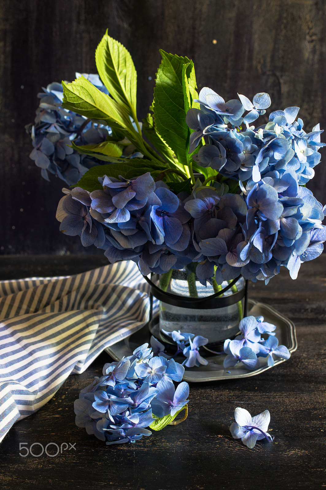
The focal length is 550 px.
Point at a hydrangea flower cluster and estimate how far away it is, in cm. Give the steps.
Position in the image: (66, 133)
Edges: (54, 82), (77, 181)
Apparent span = √((77 − 54)² + (181 − 82)²) = 102 px
True span ≈ 13.7 cm
Distance = focal length × true span ÷ apparent span = 550 × 13.7 ÷ 102 = 73.9 cm
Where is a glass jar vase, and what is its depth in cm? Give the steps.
Position in the image: (199, 306)
Edges: (151, 293), (245, 314)
Apparent span = √((245 − 151)² + (314 − 293)²) = 96 px
True span ≈ 12.0 cm
Distance = focal length × true span ÷ apparent span = 550 × 12.0 ÷ 96 = 68.8 cm
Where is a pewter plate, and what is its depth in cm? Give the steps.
Position in the image: (217, 359)
Edges: (115, 359), (295, 339)
Apparent span = √((295 − 115)² + (359 − 339)²) = 181 px
True span ≈ 23.9 cm
Distance = focal length × true span ÷ apparent span = 550 × 23.9 ÷ 181 = 72.6 cm
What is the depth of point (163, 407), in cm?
57.5
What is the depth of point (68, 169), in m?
0.757
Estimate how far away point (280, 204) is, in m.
0.520
